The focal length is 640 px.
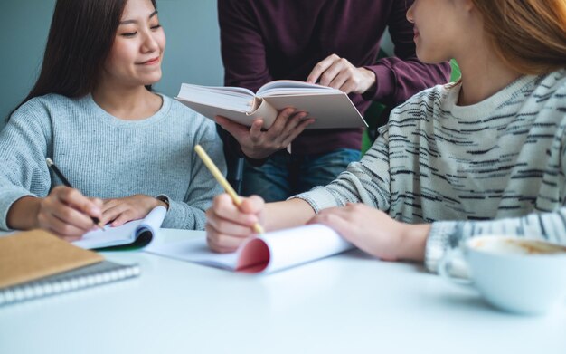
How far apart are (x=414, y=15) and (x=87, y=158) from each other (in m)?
0.92

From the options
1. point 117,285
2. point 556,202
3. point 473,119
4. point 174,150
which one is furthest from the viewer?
point 174,150

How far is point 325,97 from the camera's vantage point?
129cm

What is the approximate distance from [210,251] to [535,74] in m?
0.65

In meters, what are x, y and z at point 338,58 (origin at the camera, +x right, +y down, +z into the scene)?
(0.13, -0.27, 1.47)

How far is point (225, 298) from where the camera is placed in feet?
2.45

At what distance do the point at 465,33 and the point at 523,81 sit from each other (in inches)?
6.2

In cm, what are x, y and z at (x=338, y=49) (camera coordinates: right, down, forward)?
(16, -37, 189)

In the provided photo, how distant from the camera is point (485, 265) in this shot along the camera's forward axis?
67 centimetres

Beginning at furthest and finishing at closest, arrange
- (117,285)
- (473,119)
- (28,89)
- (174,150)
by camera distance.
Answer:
(28,89) → (174,150) → (473,119) → (117,285)

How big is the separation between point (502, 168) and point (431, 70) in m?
0.77

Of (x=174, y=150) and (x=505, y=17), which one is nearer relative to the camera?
(x=505, y=17)

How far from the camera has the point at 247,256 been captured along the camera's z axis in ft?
2.86

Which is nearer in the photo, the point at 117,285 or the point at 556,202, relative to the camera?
the point at 117,285

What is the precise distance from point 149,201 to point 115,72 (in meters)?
0.49

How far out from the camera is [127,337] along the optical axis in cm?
62

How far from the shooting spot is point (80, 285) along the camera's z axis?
767 mm

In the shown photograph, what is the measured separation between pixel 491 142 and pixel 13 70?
2176 millimetres

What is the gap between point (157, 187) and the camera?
1.75 meters

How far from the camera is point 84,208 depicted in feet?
3.48

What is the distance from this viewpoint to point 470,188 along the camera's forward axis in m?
1.17

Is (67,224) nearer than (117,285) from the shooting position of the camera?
No

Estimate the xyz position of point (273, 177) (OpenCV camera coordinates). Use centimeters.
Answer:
(-3, 0, 193)
